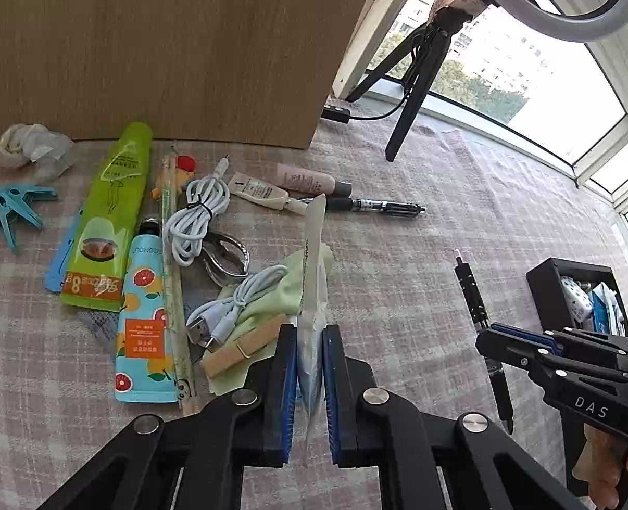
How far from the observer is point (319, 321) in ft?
0.402

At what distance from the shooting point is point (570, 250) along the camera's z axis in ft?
1.553

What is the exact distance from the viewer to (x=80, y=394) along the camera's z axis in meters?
0.139

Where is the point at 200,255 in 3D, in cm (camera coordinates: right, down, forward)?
(-7.4, 0.0, 20.0)

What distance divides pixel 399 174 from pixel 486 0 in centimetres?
22.4

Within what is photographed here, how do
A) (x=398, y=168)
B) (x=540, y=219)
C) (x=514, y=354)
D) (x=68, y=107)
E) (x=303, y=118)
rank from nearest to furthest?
(x=514, y=354) < (x=68, y=107) < (x=303, y=118) < (x=398, y=168) < (x=540, y=219)

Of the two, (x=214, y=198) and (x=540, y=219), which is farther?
(x=540, y=219)

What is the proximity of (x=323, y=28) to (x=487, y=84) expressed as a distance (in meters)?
0.419

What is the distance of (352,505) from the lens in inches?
6.49

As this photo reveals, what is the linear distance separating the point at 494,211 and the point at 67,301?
0.481m

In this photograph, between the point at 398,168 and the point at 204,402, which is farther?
the point at 398,168

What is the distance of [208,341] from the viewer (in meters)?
0.175

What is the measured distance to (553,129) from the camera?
59.1cm

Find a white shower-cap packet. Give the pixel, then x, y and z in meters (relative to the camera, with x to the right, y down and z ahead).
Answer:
(315,262), at (0.001, 0.003, 0.132)

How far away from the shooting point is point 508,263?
0.351 metres

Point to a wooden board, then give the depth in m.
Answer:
[134,17], 0.156 m

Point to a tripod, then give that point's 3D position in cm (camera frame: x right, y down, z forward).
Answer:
(421, 69), at (11.3, -19.4, 28.2)

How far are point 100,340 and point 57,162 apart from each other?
14.3 cm

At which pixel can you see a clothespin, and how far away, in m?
[241, 347], 0.173 m

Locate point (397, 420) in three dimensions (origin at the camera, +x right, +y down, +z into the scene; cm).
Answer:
(2.0, 4.1, 6.9)

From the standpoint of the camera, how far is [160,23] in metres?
0.168
